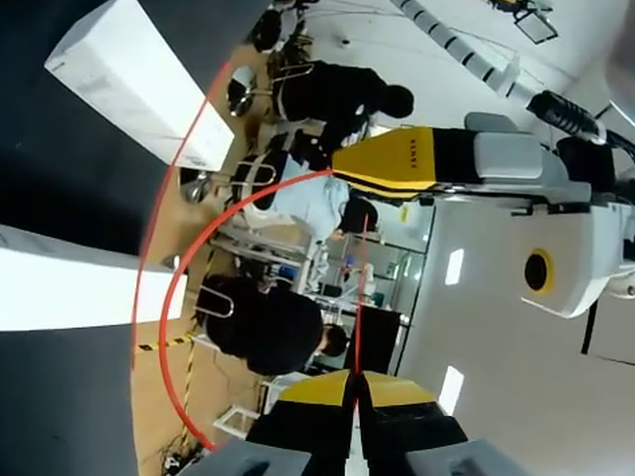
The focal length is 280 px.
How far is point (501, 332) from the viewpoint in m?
2.27

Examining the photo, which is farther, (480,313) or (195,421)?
(480,313)

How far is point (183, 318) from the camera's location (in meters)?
1.76

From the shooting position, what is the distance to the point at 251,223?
6.147 ft

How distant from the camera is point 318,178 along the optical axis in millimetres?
1381

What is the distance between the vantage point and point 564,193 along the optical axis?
3.83 inches

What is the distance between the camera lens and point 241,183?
4.405 ft

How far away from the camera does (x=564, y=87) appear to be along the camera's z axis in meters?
1.64

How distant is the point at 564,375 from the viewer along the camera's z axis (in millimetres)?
1168

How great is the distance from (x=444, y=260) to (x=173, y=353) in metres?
5.00

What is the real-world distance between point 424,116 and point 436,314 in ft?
10.83

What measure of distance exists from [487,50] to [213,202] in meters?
2.62

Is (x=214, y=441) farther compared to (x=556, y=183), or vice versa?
(x=214, y=441)

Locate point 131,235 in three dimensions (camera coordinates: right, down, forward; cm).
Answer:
(-28.5, -0.6, 36.2)

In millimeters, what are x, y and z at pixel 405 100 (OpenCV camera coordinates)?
(499, -826, 1483)

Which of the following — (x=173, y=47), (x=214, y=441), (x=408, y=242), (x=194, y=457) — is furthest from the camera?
(x=408, y=242)

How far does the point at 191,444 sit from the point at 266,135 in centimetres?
275.0

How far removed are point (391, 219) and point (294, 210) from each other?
4800 mm

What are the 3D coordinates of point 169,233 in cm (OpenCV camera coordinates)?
(-87.5, -3.5, 149.3)

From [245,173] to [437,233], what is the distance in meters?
5.13

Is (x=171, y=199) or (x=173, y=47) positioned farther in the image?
(x=171, y=199)

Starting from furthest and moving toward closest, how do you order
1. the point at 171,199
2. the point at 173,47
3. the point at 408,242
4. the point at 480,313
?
the point at 408,242, the point at 480,313, the point at 171,199, the point at 173,47

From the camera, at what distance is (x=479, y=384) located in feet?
7.67
